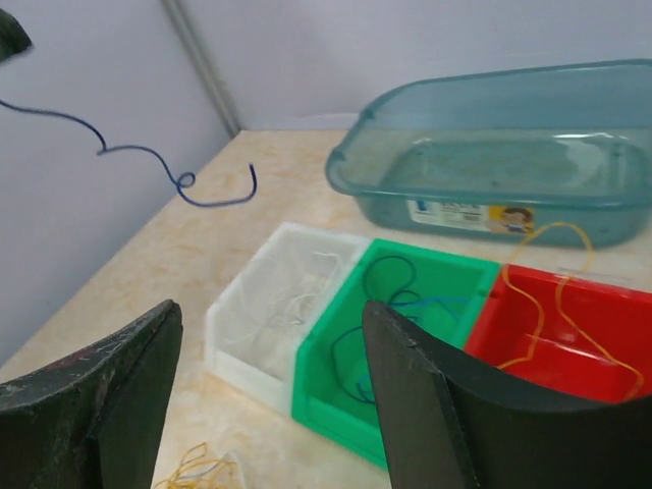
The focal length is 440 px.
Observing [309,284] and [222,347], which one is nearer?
[222,347]

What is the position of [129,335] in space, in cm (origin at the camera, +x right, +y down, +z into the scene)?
(-4.7, 2.2, 10.2)

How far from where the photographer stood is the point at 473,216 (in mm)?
469

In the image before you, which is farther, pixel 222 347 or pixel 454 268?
pixel 222 347

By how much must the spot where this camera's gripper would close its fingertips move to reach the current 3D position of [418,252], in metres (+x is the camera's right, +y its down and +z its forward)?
(0.101, -0.014, 0.265)

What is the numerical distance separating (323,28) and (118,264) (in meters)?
0.510

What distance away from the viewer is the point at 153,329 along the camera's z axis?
0.367 feet

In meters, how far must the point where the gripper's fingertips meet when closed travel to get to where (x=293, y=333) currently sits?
0.345

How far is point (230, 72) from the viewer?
86.6 centimetres

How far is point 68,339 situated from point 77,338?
0.015 m

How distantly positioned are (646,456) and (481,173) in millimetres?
582

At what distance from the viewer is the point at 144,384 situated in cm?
10.3

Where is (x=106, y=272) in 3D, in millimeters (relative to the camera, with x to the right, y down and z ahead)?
(-364, 46, 698)

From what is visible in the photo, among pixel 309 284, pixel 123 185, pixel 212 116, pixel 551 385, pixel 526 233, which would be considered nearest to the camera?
pixel 551 385

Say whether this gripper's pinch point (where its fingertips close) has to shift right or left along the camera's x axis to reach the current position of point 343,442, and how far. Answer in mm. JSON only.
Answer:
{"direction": "right", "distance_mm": 31}

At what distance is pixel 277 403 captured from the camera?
0.392 metres

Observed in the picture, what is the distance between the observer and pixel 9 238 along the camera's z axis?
2.078 ft

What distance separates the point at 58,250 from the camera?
2.283ft

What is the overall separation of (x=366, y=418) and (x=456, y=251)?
21.6 centimetres

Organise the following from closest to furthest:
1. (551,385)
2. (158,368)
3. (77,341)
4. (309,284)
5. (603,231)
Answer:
1. (158,368)
2. (551,385)
3. (603,231)
4. (309,284)
5. (77,341)

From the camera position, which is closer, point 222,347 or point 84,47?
point 222,347

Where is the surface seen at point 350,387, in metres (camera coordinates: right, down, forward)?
(0.023, 0.134, 0.416)

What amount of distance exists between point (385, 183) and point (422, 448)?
1.833ft

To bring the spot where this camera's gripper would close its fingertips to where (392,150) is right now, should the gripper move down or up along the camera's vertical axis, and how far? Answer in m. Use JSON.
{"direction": "up", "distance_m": 0.161}

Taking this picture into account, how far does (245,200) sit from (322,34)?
296mm

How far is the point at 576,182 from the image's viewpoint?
1.729 ft

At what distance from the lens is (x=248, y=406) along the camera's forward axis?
0.437 metres
